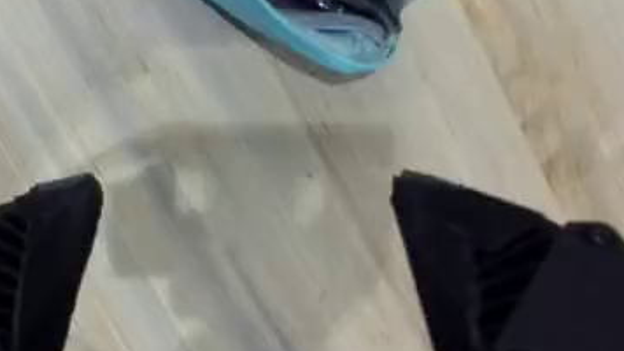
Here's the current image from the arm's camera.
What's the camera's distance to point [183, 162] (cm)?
Point [183, 162] appears at a camera distance of 43.3 centimetres.
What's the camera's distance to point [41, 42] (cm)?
Point [41, 42] appears at a camera distance of 40.4 centimetres.
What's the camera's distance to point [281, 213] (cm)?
Point [281, 213] appears at a camera distance of 45.1 centimetres.
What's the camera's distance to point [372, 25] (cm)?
Point [372, 25] appears at a camera distance of 40.3 centimetres.
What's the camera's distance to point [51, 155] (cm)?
Point [51, 155] appears at a camera distance of 41.5 centimetres.
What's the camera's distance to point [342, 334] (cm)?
Point [342, 334] appears at a camera distance of 47.1 centimetres.
